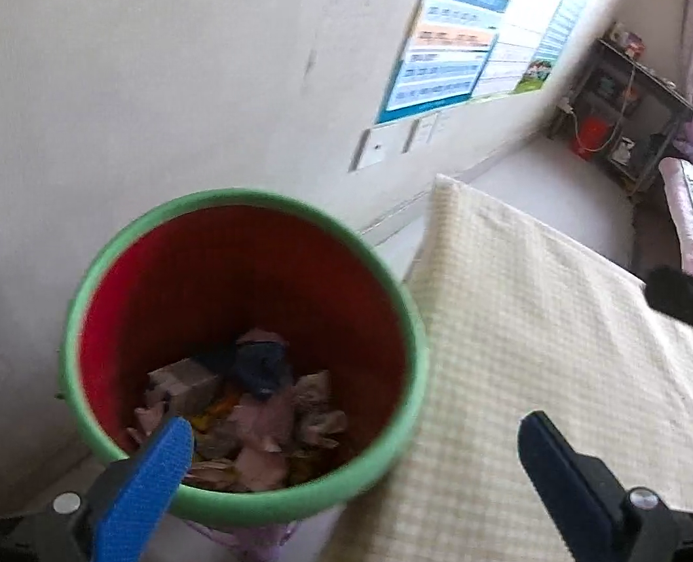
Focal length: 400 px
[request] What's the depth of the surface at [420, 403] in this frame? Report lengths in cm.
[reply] Maybe 23.6 centimeters.
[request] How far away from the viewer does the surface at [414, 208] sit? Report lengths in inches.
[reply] Roughly 43.8 inches.
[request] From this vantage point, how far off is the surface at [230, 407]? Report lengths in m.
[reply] Approximately 0.372 meters.
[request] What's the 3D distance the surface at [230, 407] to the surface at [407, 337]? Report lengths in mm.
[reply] Somewhere around 204 millimeters.
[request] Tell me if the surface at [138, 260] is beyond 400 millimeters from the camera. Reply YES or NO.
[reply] NO
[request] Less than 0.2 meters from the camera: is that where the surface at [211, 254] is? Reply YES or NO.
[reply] NO
